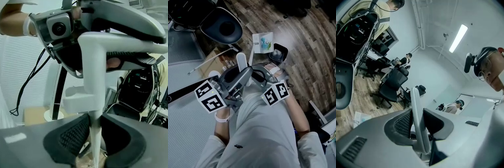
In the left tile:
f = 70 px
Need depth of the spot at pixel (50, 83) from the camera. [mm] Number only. 986
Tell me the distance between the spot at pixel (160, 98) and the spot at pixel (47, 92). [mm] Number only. 2612
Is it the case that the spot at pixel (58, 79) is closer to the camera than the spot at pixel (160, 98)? Yes.
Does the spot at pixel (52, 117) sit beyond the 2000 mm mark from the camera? No.
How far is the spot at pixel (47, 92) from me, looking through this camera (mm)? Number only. 1013
